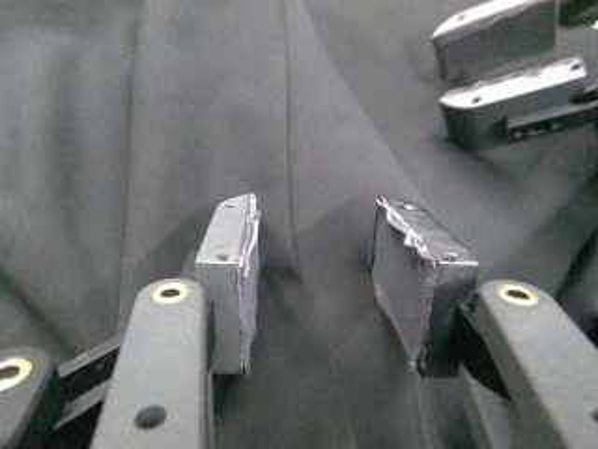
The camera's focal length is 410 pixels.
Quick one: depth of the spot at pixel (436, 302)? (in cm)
7.6 cm.
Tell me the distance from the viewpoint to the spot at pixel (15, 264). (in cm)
About 9.6 cm.
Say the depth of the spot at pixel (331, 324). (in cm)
The spot at pixel (331, 324) sits about 10.8 cm away.
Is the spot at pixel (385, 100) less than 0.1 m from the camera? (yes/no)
no
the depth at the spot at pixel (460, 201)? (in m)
The depth is 0.148 m.
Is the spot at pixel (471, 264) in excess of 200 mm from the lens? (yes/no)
no
